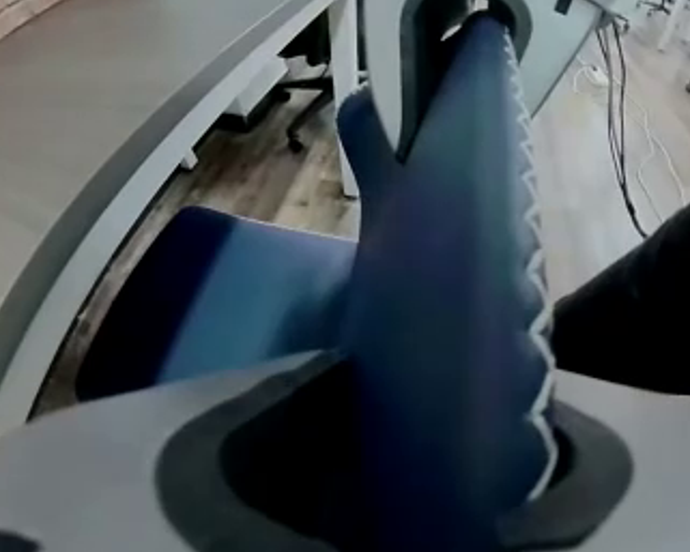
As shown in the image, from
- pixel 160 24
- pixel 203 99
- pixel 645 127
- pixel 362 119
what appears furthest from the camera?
pixel 645 127

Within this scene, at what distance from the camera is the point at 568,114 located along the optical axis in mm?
1212

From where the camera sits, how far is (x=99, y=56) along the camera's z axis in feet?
0.85

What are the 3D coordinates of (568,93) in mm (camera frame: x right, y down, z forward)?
(1200, -933, 1295)

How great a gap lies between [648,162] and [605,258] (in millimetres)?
701

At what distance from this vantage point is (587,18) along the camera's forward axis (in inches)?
3.23

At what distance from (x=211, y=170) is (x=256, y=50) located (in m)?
1.02

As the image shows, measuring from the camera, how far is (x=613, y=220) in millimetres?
931

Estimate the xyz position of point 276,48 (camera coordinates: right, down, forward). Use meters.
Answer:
(-0.092, -0.269, 0.327)

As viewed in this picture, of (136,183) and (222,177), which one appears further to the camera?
(222,177)

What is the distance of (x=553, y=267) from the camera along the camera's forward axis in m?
0.89

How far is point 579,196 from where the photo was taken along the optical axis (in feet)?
3.27

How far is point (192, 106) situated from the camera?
224 millimetres

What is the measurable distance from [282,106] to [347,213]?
70.8cm

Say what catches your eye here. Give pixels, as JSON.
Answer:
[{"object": "backrest", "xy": [443, 250]}]

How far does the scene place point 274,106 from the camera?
53.20 inches

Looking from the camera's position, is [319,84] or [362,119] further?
[319,84]

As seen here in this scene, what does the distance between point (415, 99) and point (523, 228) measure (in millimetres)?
88
